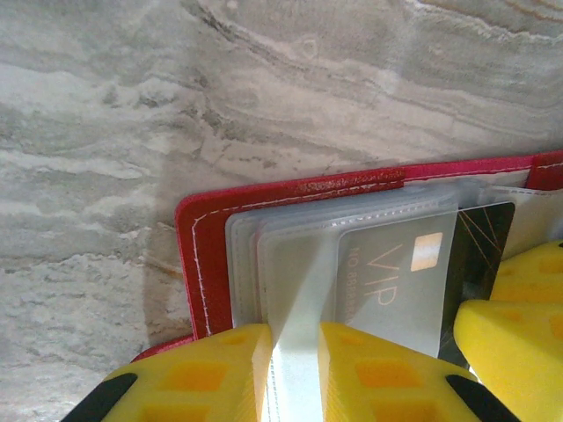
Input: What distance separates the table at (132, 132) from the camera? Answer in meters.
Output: Around 0.067 m
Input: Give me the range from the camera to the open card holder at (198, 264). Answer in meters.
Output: Around 0.081 m
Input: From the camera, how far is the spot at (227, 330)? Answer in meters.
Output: Around 0.083 m
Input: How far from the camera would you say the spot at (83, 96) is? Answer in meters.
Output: Around 0.062 m
